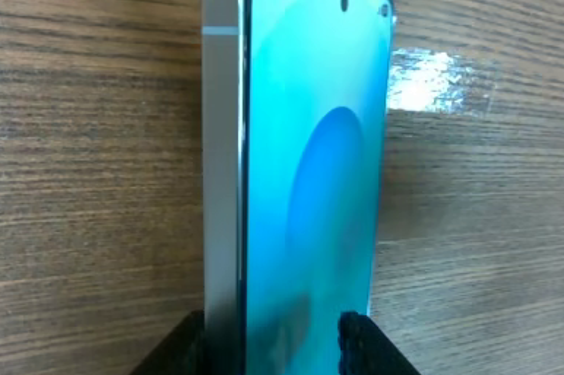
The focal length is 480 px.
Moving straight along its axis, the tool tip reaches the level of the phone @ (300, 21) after 0.5 inches.
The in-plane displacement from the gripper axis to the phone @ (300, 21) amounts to 0.1 inches right and 2.3 inches up.
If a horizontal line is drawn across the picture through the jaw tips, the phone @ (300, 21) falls above it.
